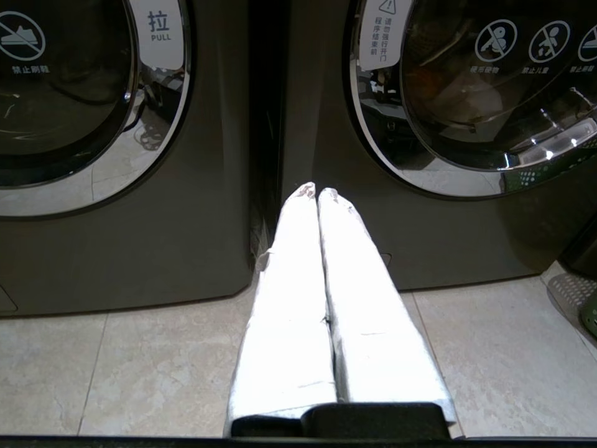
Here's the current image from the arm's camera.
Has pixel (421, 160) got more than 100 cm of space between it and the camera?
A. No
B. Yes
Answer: A.
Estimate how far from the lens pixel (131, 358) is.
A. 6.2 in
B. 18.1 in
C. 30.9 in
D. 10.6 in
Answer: C.
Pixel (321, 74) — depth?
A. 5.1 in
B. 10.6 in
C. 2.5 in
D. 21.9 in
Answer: D.
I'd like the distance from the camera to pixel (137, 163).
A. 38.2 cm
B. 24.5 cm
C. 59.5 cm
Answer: C.
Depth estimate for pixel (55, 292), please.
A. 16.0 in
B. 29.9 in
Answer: B.
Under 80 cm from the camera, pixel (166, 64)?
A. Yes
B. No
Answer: A.
